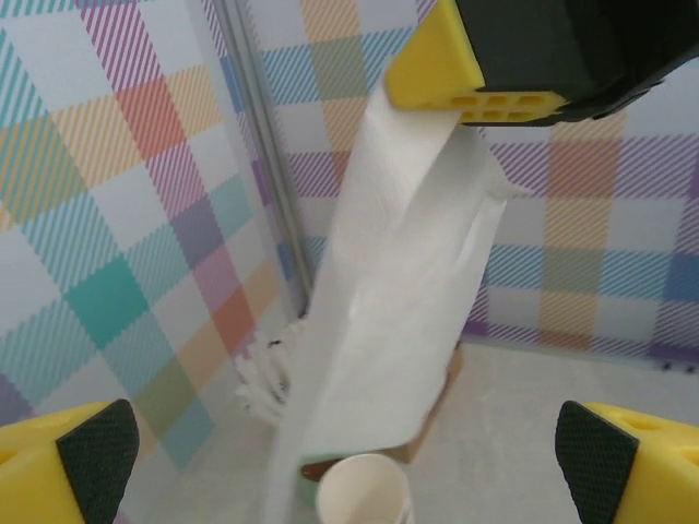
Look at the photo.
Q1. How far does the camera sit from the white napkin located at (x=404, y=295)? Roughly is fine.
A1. about 21 centimeters

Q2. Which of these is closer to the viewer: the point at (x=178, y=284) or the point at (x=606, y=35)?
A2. the point at (x=606, y=35)

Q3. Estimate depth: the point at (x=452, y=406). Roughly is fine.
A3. about 66 centimeters

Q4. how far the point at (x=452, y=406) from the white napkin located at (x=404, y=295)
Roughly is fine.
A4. about 51 centimeters

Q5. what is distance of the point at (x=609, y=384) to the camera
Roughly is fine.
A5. about 64 centimeters

